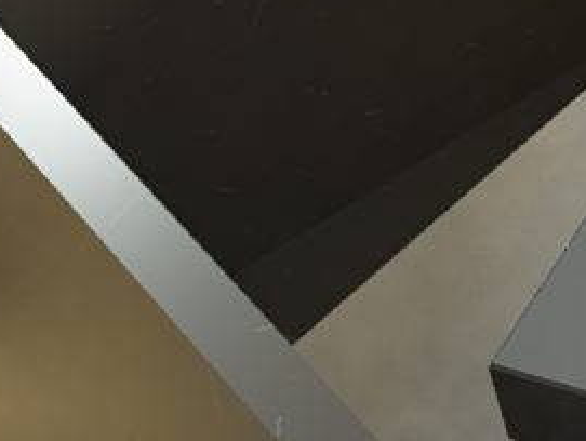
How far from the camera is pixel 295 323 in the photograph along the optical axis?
0.491 m

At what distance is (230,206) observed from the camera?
470 mm

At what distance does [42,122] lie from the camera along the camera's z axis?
9.92 inches

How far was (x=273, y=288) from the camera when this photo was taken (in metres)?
0.499

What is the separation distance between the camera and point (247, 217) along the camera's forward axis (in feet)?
1.578

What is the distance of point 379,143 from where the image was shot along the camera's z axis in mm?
505

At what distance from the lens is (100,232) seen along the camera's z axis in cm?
23.9
